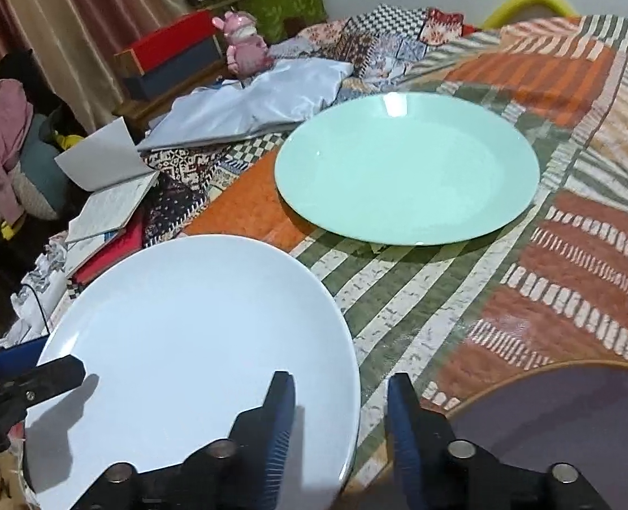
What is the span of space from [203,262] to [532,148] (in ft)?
0.757

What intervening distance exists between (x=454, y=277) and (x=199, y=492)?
5.80 inches

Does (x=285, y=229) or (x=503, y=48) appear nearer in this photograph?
(x=285, y=229)

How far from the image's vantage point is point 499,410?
100mm

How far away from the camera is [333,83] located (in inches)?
25.53

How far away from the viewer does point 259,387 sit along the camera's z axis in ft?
0.490

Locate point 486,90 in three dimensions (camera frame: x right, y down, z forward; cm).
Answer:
(16.3, -16.6, 28.4)

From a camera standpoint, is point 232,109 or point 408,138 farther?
point 232,109

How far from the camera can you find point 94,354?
6.96 inches

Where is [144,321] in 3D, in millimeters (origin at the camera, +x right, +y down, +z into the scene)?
(-100, 36, 186)

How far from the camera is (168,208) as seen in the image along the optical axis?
0.585m

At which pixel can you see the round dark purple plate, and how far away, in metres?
(596, 467), 0.077 metres

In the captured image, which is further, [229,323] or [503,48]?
[503,48]

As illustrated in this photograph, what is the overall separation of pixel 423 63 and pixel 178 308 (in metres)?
0.532

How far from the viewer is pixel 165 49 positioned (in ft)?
2.560

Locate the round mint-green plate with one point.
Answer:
(407,171)

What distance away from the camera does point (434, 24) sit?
0.733 meters

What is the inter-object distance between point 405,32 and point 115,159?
744 mm

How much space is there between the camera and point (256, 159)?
55.5 cm
